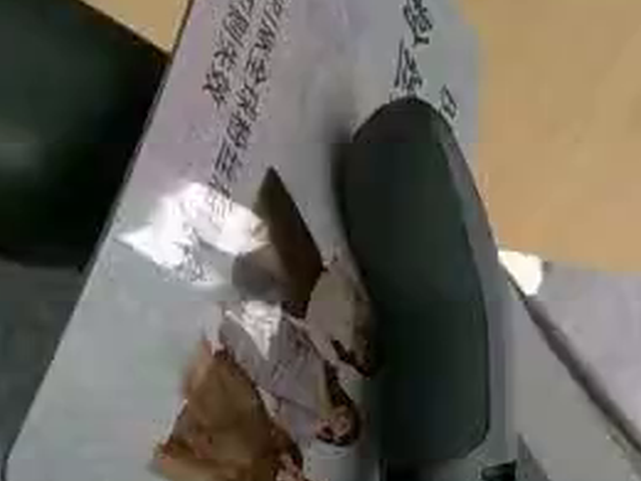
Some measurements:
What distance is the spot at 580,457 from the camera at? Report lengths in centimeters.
142.8 centimeters
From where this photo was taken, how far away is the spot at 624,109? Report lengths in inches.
20.5 inches
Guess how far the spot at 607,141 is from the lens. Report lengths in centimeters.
53.0 centimeters
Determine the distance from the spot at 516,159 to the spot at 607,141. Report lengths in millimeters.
58 millimeters
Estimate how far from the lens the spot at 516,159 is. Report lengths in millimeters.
503 millimeters
